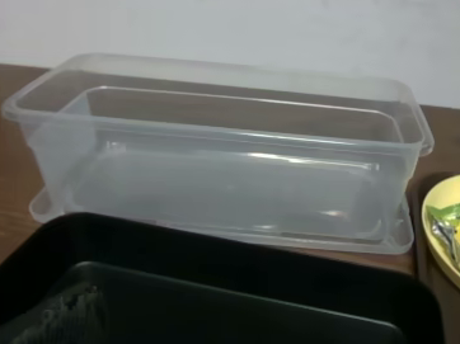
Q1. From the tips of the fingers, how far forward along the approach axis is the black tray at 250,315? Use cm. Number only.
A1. 14

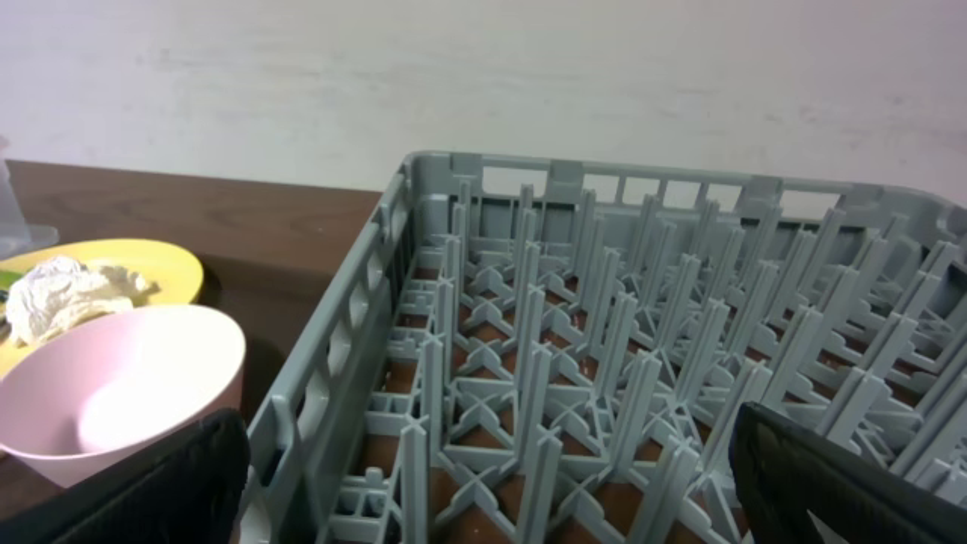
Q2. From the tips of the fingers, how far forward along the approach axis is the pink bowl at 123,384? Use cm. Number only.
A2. 17

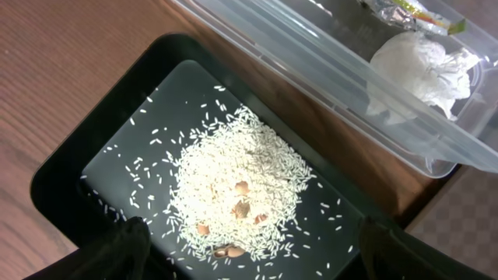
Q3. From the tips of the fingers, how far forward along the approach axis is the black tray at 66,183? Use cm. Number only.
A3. 12

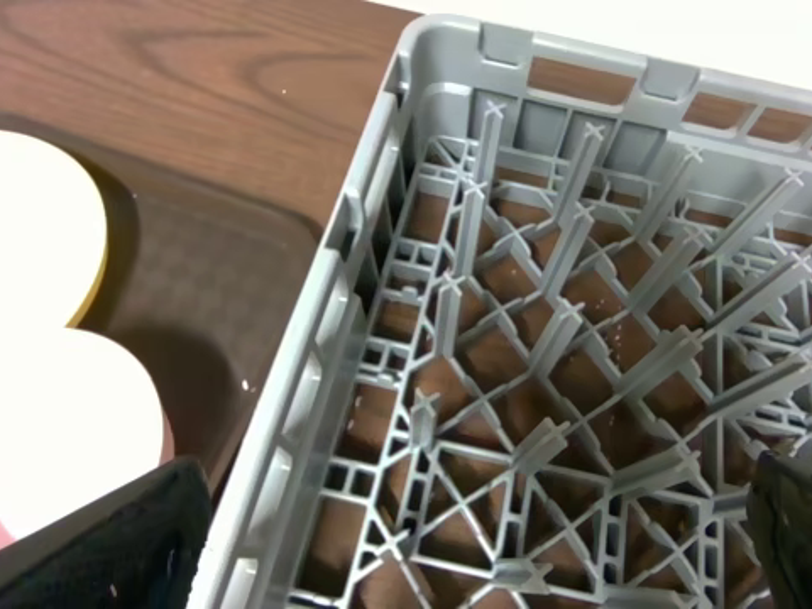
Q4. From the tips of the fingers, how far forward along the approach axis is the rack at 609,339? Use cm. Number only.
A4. 22

